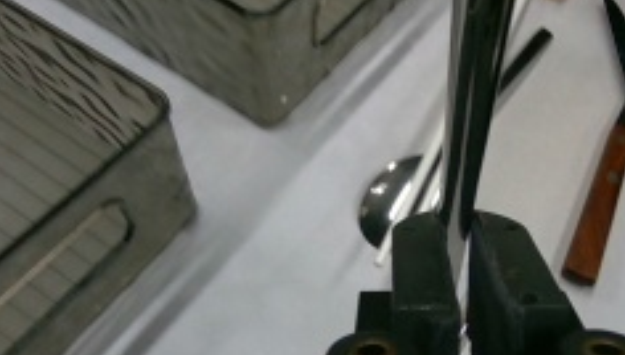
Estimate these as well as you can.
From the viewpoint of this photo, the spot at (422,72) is 32.4cm away.
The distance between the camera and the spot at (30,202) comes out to 28.0cm.
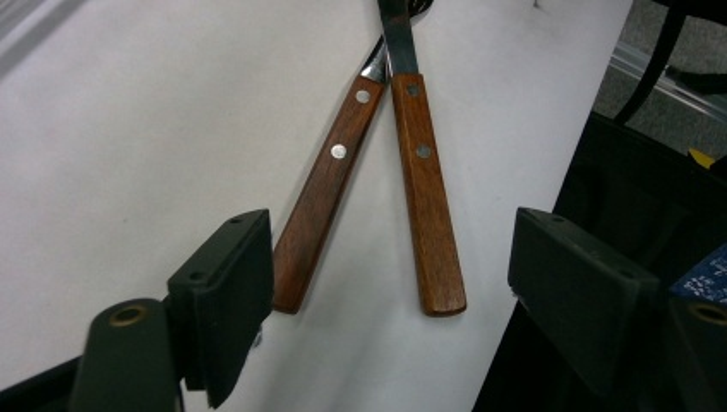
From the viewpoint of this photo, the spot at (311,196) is 13.7cm away.
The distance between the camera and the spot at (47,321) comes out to 12.5cm.
